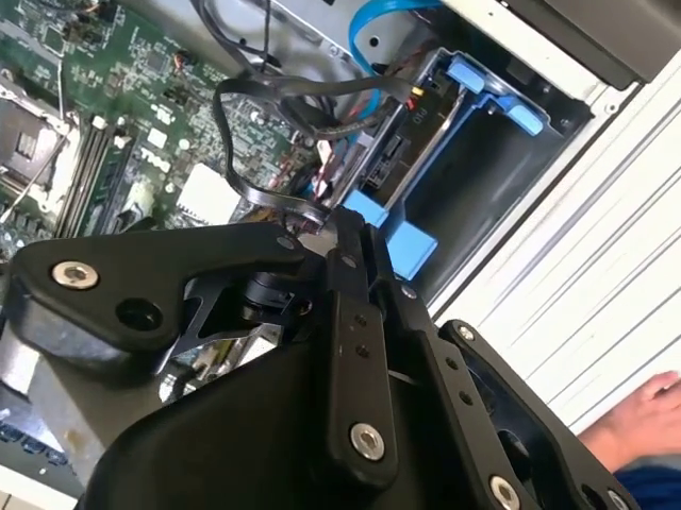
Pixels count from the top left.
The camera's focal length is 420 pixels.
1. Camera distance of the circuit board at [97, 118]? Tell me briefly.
32.7 centimeters or so.
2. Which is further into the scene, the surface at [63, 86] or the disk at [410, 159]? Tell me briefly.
The surface at [63, 86], I'd say.
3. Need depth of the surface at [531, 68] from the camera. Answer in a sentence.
Its depth is about 16.4 centimeters.
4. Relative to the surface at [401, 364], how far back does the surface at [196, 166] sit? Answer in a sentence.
The surface at [196, 166] is 24.3 centimeters farther back.
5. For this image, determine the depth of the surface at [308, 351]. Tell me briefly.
Somewhere near 8.8 centimeters.
